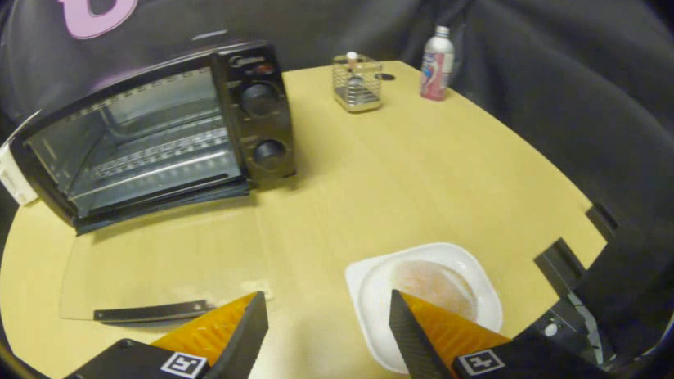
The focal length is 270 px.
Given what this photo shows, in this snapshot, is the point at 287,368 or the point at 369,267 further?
the point at 369,267

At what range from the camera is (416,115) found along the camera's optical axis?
20.26 inches

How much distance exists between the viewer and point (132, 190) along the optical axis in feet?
0.940

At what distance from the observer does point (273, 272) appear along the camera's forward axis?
0.858 feet

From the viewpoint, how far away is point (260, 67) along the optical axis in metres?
0.222

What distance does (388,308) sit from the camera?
0.745ft

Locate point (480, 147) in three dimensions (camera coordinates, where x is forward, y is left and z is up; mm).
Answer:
(428, -258, 87)

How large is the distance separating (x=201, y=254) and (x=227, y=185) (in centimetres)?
10.2

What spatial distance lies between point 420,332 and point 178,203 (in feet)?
1.007

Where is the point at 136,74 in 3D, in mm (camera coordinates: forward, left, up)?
(176, 188, 125)

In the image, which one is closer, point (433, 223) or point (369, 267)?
point (369, 267)

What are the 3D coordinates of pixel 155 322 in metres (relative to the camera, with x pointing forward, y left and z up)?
(0.197, 0.190, -0.159)

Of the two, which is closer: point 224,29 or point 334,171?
point 334,171

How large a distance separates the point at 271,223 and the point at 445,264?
0.676 ft

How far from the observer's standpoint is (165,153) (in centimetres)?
32.7

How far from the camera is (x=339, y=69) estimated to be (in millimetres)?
481

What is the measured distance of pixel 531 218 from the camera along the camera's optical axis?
300 millimetres

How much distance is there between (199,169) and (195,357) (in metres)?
0.300

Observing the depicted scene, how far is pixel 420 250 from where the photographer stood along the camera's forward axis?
0.275m

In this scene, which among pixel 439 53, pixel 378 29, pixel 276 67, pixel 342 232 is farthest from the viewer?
pixel 378 29

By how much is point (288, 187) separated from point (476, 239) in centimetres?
25.4

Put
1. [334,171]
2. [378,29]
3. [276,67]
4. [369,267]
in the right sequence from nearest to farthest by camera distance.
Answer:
[276,67], [369,267], [334,171], [378,29]

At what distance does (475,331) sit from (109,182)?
440 mm
